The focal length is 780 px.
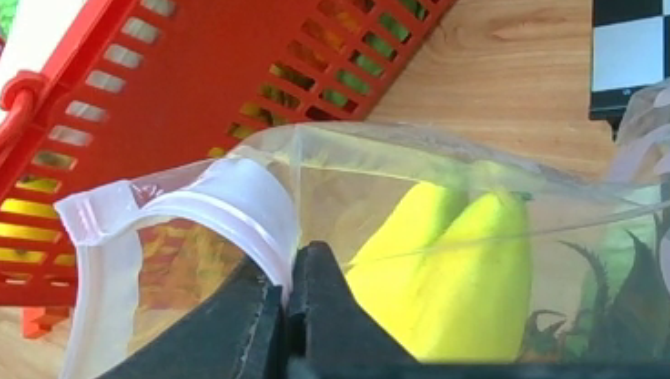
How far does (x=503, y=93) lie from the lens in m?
0.48

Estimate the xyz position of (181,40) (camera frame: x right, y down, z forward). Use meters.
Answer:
(-0.078, -0.075, 0.390)

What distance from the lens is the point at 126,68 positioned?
0.38m

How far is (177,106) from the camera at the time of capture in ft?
1.37

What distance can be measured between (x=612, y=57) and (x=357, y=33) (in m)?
0.15

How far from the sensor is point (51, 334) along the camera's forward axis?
690 millimetres

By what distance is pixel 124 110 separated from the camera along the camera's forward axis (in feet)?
1.30

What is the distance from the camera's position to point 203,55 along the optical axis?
405mm

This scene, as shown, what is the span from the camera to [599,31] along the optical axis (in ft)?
1.34

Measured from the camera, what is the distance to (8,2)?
20.86 inches

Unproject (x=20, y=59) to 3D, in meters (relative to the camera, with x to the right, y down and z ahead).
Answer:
(-0.152, -0.063, 0.372)

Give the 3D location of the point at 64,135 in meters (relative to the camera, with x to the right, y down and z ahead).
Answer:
(-0.135, -0.027, 0.387)

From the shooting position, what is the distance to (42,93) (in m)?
0.34
